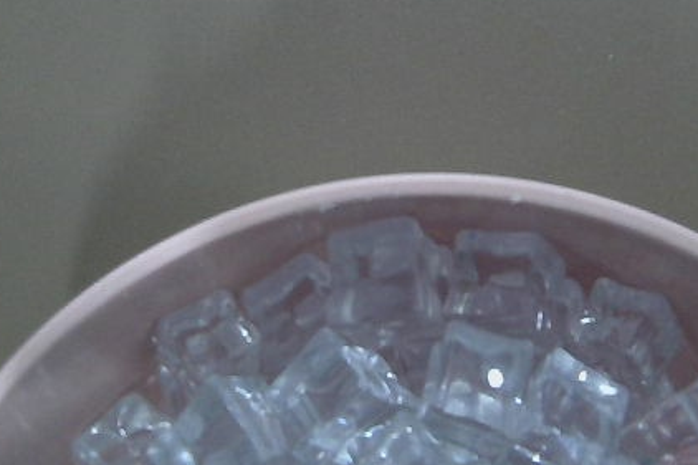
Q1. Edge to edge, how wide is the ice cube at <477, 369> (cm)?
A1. The ice cube at <477, 369>: about 2.2 cm.

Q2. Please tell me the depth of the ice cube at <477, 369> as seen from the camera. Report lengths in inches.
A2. 6.7 in.

